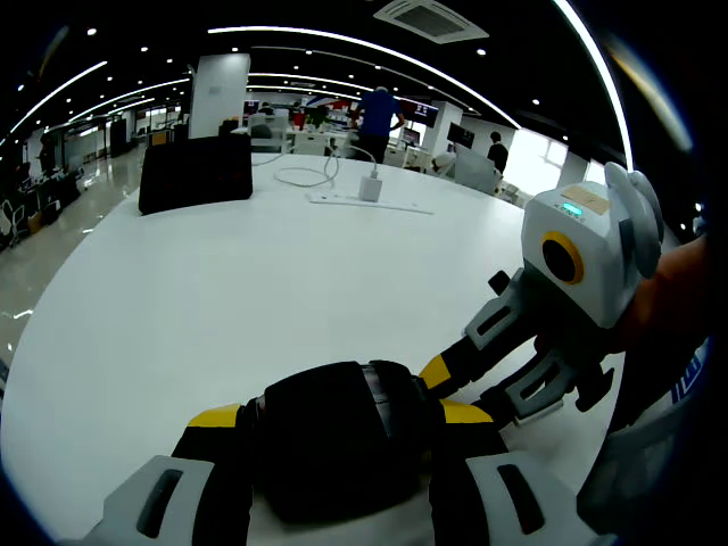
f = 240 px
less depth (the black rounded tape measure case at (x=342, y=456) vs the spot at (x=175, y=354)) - The black rounded tape measure case at (x=342, y=456).
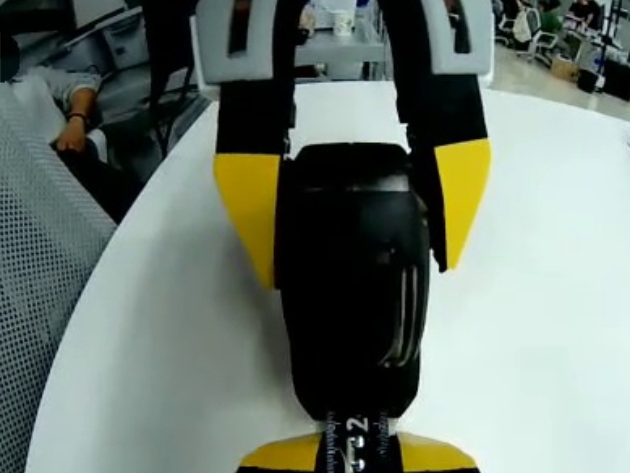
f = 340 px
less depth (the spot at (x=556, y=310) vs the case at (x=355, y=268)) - The case at (x=355, y=268).
